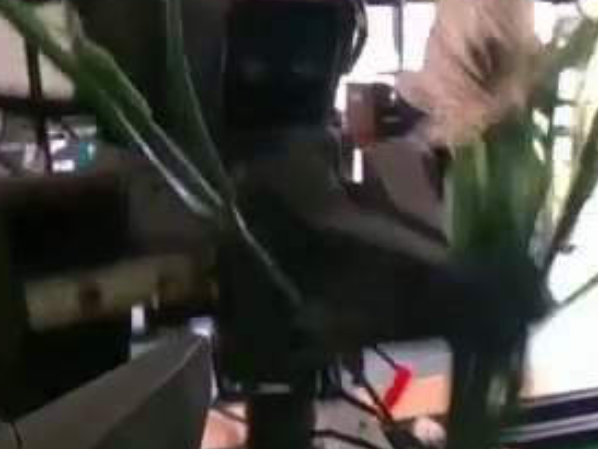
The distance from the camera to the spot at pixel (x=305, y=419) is 0.552 m.
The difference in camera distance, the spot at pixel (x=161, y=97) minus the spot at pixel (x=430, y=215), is 0.065 m.
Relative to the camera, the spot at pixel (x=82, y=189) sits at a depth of 0.177 m.
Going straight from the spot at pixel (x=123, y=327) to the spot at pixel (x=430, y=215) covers 0.087 m.
